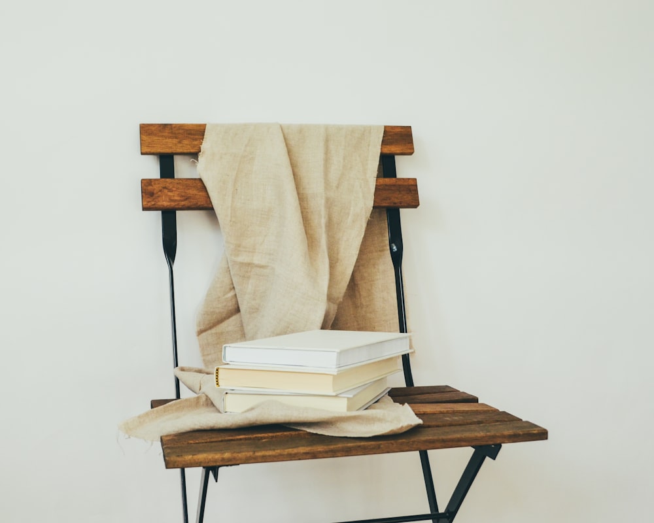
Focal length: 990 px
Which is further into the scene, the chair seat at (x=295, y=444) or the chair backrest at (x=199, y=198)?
chair backrest

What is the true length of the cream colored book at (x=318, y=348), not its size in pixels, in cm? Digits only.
22.1

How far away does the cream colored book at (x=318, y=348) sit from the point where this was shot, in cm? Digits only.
113.7

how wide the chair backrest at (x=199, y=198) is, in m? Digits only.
0.395

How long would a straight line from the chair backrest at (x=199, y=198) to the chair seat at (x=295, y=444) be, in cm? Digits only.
45.6

